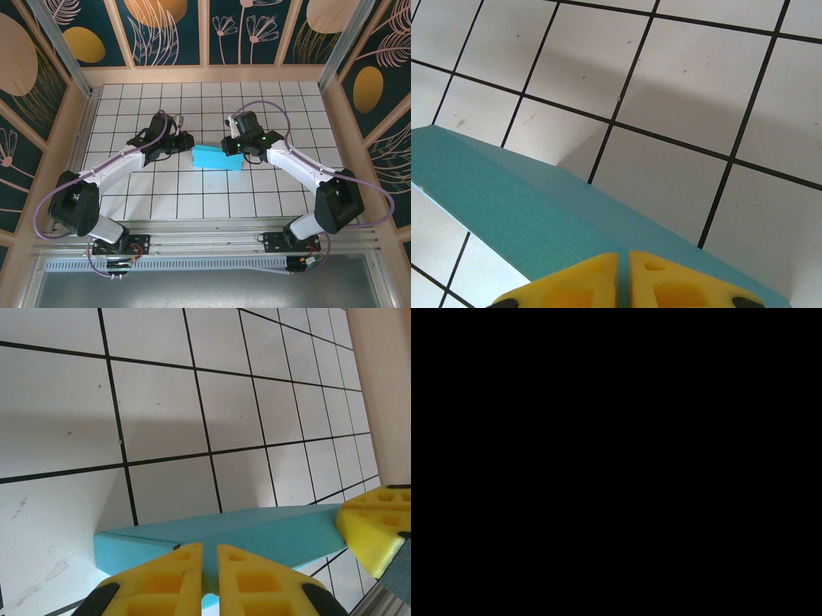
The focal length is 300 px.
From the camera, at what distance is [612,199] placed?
0.771ft

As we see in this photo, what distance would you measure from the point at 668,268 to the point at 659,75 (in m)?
0.198

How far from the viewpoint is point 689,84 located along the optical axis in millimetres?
239

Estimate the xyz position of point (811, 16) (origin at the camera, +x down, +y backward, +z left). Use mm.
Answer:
(-100, -218, -142)

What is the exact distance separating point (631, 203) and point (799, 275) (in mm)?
123

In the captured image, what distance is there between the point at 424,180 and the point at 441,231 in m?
0.207

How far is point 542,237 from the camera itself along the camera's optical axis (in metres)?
0.110

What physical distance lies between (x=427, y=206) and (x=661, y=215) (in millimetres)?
242

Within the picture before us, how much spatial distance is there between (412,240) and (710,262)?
0.294 m

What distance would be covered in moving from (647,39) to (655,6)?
0.031 meters

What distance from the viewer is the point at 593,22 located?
27.9cm

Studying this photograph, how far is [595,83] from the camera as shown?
26.7cm

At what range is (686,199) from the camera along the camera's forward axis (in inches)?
8.82

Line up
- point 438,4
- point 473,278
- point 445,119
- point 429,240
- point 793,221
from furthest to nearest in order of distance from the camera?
point 438,4
point 445,119
point 429,240
point 473,278
point 793,221

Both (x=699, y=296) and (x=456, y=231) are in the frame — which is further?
(x=456, y=231)

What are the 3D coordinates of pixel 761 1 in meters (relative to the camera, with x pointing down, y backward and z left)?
(-0.118, -0.231, -0.112)

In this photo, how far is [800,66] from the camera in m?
0.214

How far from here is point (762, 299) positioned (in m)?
0.172

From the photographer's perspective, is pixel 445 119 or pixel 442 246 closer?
pixel 442 246

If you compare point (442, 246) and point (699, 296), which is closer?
point (699, 296)

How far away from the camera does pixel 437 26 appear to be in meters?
0.350

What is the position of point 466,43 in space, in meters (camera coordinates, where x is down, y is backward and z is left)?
(-0.122, -0.331, 0.167)

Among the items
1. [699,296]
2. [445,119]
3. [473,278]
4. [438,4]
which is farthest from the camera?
[438,4]
